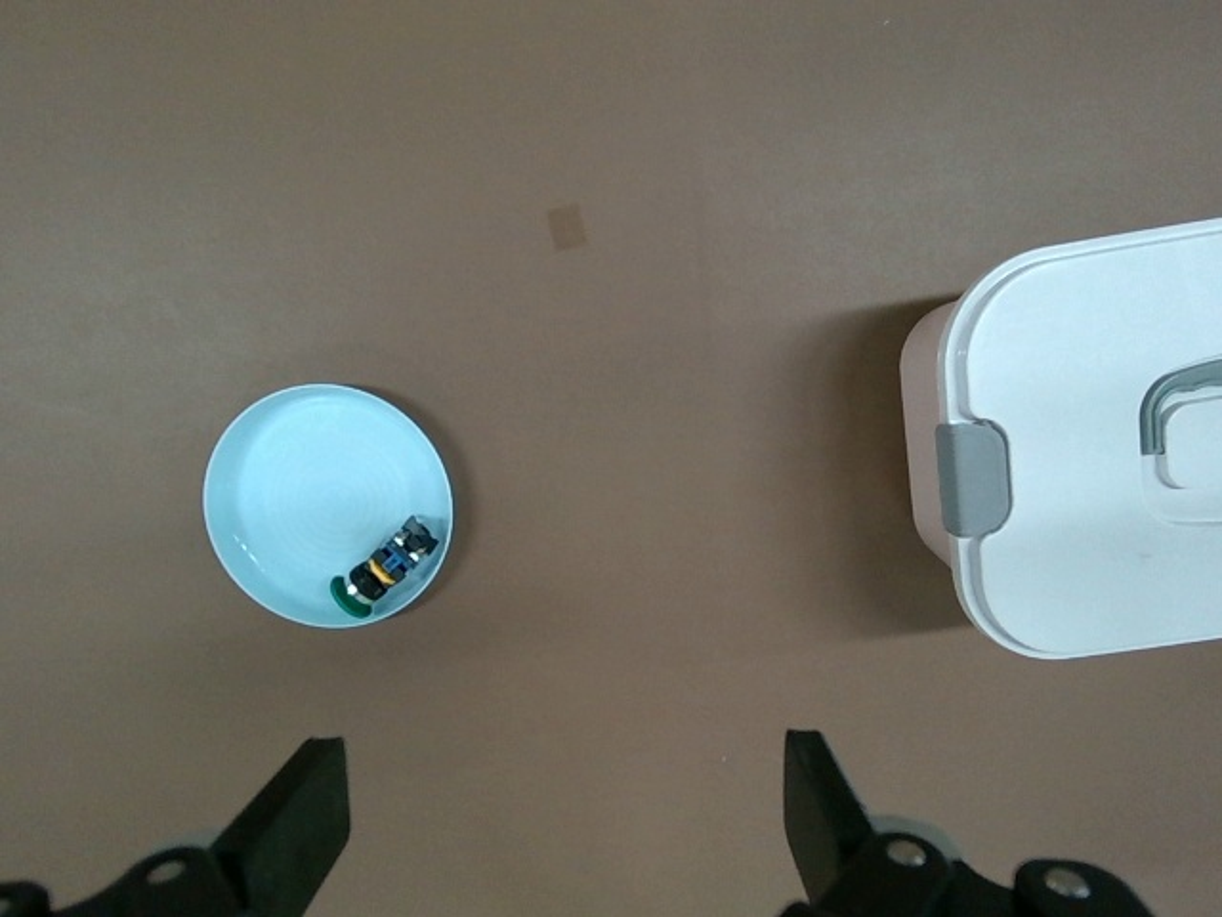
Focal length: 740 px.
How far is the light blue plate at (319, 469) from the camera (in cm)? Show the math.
Physical size: about 18.4 cm
Opposite edges: (205, 506), (451, 506)
Size in the image = 451 - 205 = 246 px
Depth = focal length * physical size / size in the image = 740 * 18.4 / 246 = 55.3 cm
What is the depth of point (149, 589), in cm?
57.6
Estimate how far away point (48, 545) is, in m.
0.570
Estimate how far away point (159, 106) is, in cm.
52.3
